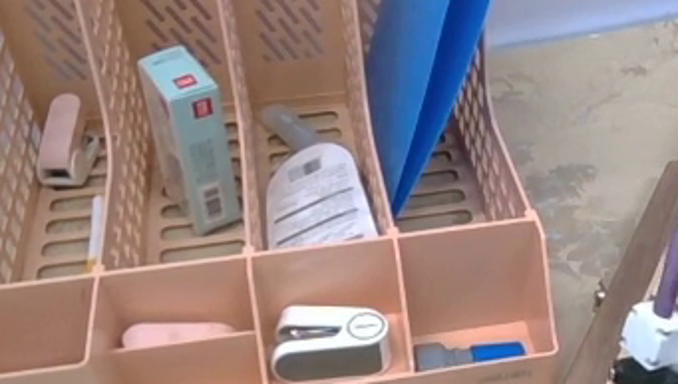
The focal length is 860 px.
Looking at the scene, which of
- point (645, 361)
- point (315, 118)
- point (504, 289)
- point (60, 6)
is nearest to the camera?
point (645, 361)

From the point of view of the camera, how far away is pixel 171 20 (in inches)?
26.31

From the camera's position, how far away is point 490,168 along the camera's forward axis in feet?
1.850

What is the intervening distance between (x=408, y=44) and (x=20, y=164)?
11.30 inches

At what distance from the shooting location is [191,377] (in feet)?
1.586

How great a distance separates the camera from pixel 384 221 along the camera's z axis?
0.526 meters

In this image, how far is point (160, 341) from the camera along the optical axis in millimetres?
481

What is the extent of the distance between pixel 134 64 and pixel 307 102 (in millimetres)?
135

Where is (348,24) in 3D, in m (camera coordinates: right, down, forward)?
(0.009, -0.112, 0.593)

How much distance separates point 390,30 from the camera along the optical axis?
2.027ft

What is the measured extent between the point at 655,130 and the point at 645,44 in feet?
0.450

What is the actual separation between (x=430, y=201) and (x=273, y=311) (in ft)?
0.582

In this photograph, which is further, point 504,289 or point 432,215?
point 432,215

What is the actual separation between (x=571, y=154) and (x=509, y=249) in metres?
0.206

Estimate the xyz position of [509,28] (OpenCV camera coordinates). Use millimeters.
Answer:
(164, -155, 813)

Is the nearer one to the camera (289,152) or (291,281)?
(291,281)

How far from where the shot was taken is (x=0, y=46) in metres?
0.637

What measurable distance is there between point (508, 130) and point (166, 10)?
0.275 metres

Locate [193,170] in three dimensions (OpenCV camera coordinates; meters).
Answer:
(-0.093, -0.013, 0.584)

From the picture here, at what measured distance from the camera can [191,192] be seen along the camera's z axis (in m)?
0.594

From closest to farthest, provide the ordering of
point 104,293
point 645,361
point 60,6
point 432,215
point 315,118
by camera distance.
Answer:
point 645,361 → point 104,293 → point 432,215 → point 60,6 → point 315,118

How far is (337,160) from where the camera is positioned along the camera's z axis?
2.036 feet

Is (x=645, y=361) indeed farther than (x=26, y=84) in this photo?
No
